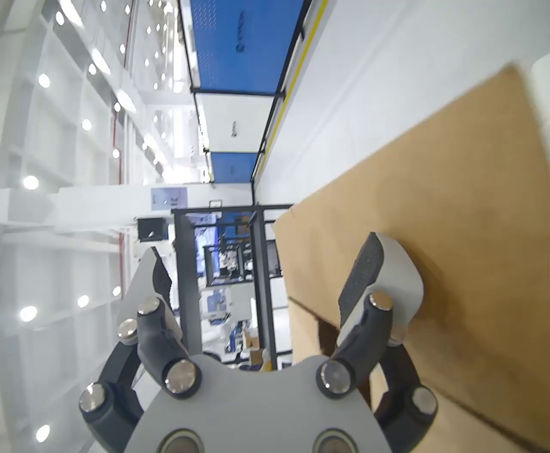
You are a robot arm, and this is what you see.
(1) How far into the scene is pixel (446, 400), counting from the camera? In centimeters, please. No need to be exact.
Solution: about 8 centimeters
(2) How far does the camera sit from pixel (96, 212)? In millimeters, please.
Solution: about 3247 millimeters
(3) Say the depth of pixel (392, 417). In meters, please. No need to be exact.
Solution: about 0.06 meters
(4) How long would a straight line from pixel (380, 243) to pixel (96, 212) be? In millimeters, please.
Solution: about 4272 millimeters
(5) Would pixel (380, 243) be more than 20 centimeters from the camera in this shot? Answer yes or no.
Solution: no
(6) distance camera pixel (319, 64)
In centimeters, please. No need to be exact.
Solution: about 179 centimeters
